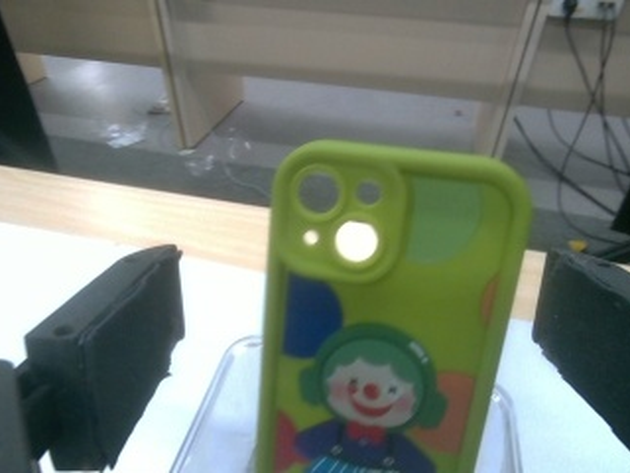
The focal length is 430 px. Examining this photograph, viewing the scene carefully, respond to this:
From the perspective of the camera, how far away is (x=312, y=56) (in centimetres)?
141.5

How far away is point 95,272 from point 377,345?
229 mm

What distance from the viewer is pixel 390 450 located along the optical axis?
0.483 feet

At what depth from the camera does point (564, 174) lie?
166.7cm

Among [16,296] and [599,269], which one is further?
[16,296]

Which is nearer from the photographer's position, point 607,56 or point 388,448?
point 388,448

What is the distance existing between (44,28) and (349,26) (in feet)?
3.708

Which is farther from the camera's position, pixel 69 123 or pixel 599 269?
pixel 69 123

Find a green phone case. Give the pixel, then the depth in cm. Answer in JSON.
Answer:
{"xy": [394, 316], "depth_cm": 13.6}

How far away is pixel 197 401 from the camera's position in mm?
219

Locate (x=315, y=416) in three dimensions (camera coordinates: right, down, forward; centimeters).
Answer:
(0.0, 6.3, 14.9)

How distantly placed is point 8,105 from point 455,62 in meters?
1.305

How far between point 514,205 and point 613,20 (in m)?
1.360

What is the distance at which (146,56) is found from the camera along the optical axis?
154.1 cm

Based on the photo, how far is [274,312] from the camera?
0.141 m

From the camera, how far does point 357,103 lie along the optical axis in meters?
2.112

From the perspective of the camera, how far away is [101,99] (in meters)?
2.140

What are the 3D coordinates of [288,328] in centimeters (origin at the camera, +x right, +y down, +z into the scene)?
(-0.9, 3.0, 14.2)
